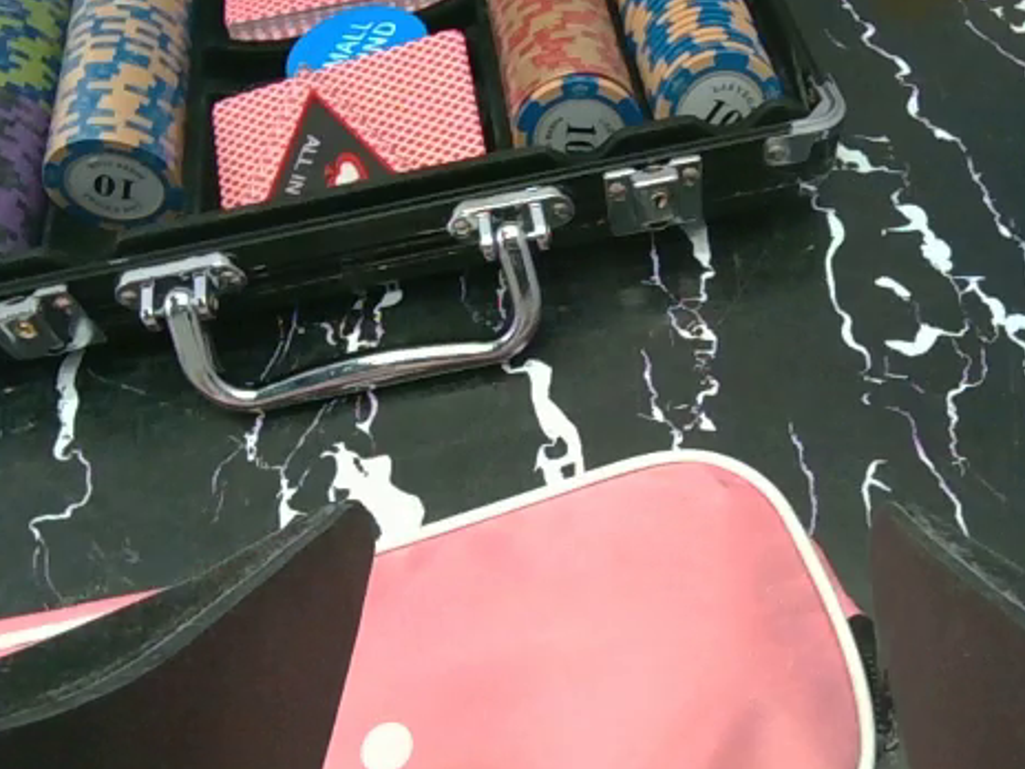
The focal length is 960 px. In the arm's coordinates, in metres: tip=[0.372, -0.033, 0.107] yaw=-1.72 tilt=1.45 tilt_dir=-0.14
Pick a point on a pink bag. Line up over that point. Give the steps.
Pink bag: at (601, 754)
Where the gripper would land: (642, 654)
Error right in the picture ~ -0.008 m
Error up in the picture ~ -0.020 m
Picture right, in the arm's axes = (cos(yaw), sin(yaw)) = (cos(-1.72), sin(-1.72)) = (-0.149, -0.989)
Picture up, in the arm's axes = (-sin(yaw), cos(yaw)) = (0.989, -0.149)
Move = error right * picture right + error up * picture up = -0.008 * (-0.149, -0.989) + (-0.020) * (0.989, -0.149) = (-0.019, 0.011) m
Goal = tip + move = (0.372, -0.033) + (-0.019, 0.011) = (0.353, -0.022) m
Length of the move = sqrt((-0.019)**2 + 0.011**2) = 0.022 m
Lined up before moving (within 0.02 m)? 0.022 >= 0.02, so no
